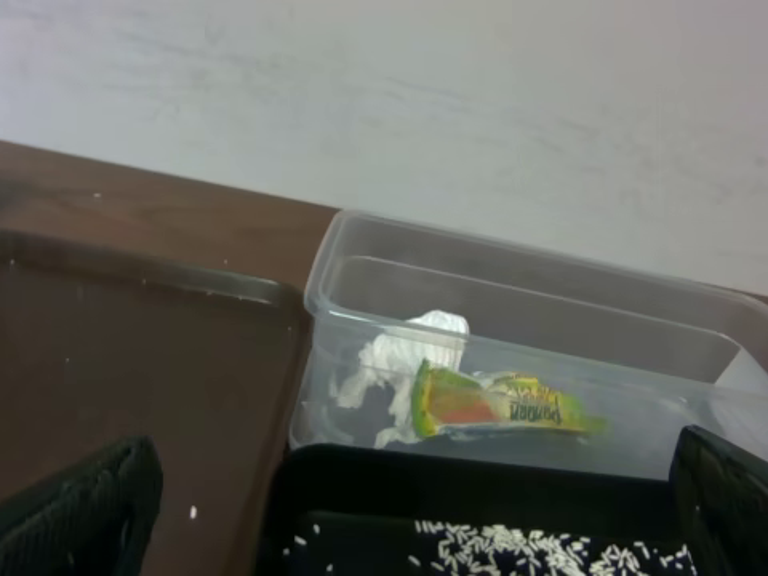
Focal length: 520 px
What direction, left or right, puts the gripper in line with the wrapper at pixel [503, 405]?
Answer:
right
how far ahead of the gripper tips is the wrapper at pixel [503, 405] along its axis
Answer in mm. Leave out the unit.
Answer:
154
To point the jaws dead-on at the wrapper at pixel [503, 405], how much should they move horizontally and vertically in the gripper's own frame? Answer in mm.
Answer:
51 to the right / 102 down
